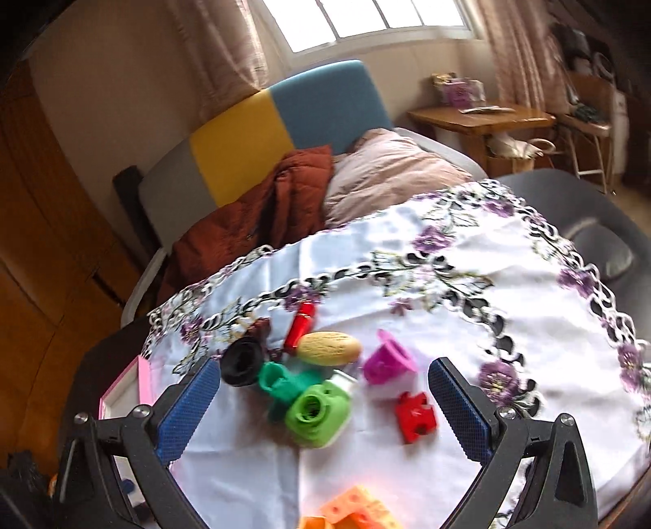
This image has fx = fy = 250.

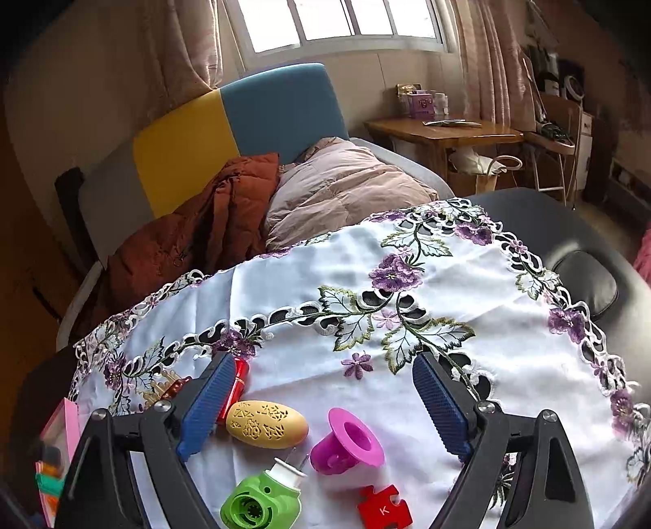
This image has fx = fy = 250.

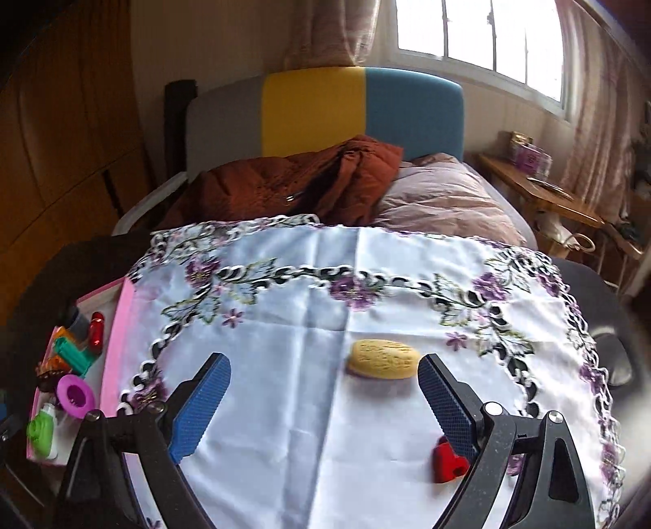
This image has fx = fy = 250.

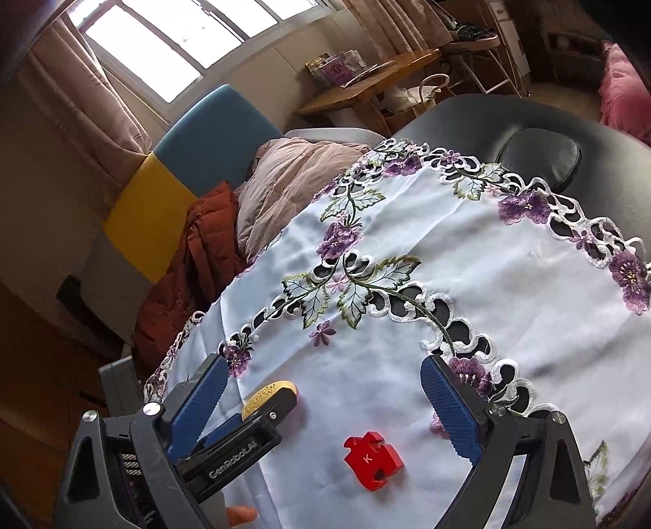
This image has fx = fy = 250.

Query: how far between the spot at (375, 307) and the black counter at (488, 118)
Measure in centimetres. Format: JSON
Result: {"answer_cm": 36.4}
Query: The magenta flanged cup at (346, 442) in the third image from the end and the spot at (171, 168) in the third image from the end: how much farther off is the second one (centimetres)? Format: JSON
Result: {"answer_cm": 53.2}
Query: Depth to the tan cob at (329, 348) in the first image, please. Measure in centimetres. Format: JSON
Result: {"answer_cm": 25.8}
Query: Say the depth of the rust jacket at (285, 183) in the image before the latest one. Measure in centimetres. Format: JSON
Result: {"answer_cm": 64.0}
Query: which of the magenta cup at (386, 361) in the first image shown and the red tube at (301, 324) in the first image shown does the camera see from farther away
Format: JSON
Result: {"answer": "red tube"}
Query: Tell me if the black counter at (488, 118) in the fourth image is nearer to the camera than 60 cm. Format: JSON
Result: {"answer": true}
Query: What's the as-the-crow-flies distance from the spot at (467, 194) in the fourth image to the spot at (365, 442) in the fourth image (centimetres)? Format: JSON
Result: {"answer_cm": 26.2}
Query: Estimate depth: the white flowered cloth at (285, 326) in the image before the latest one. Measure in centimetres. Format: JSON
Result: {"answer_cm": 28.0}
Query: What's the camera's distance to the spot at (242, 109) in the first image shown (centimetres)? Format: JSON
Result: {"answer_cm": 74.2}
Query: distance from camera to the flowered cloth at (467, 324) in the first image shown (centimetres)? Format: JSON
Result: {"answer_cm": 23.6}
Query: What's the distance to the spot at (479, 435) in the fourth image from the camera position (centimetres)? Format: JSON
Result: {"answer_cm": 5.6}
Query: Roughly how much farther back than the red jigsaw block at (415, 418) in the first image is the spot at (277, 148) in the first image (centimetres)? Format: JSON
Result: {"answer_cm": 62.1}
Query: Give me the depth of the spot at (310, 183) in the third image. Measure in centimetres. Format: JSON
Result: {"answer_cm": 61.9}
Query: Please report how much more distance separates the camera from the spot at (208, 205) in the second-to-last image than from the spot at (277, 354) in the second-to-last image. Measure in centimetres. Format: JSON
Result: {"answer_cm": 38.6}
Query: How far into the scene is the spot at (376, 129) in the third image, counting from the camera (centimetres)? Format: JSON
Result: {"answer_cm": 72.9}
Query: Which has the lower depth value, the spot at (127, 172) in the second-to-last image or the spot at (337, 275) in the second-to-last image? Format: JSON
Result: {"answer": "spot at (337, 275) in the second-to-last image"}
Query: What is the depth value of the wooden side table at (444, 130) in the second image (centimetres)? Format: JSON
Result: {"answer_cm": 67.6}
